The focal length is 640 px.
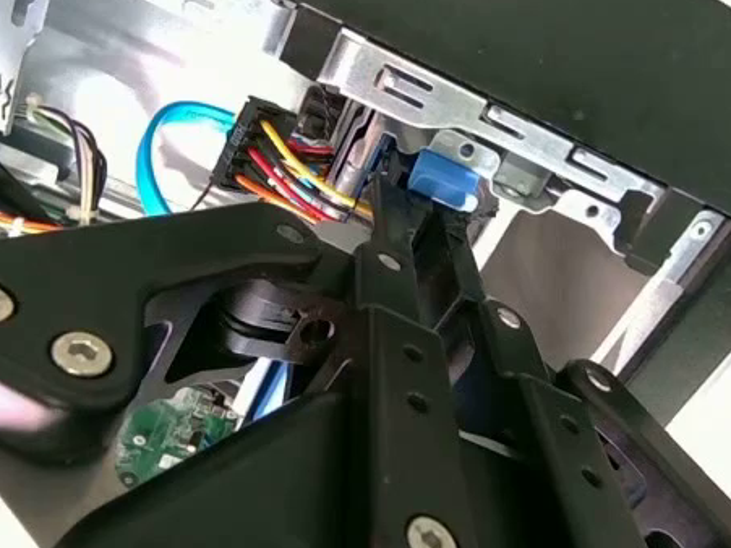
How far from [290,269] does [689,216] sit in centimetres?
9.9

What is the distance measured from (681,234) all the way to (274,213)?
9.9 centimetres

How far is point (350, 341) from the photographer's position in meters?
0.098

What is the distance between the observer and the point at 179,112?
17.9cm

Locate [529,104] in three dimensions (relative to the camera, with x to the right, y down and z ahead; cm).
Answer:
(3.4, -3.5, 13.3)

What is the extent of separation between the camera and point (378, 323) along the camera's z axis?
9.5 centimetres

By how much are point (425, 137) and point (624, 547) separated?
0.334ft

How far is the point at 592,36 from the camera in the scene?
0.127 meters

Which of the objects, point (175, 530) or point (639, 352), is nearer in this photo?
point (175, 530)

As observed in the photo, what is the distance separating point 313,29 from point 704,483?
0.108 meters

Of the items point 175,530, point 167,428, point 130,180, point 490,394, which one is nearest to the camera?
point 175,530

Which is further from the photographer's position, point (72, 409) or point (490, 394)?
point (490, 394)

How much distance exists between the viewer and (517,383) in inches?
4.01

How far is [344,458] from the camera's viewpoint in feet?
0.256

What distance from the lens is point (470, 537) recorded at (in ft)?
0.222

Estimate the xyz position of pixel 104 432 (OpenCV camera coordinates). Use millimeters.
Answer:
(-29, 17, 70)

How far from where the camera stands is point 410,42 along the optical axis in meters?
0.127

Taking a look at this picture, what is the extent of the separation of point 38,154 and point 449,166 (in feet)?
0.768

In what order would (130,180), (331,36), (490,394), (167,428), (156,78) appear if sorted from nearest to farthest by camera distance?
1. (490,394)
2. (331,36)
3. (156,78)
4. (130,180)
5. (167,428)

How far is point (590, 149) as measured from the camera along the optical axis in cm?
14.2

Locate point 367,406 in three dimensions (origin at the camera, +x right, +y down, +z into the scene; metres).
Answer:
(0.000, 0.016, 0.080)

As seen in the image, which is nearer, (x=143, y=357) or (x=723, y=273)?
(x=143, y=357)

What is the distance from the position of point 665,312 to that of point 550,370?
5.8 centimetres
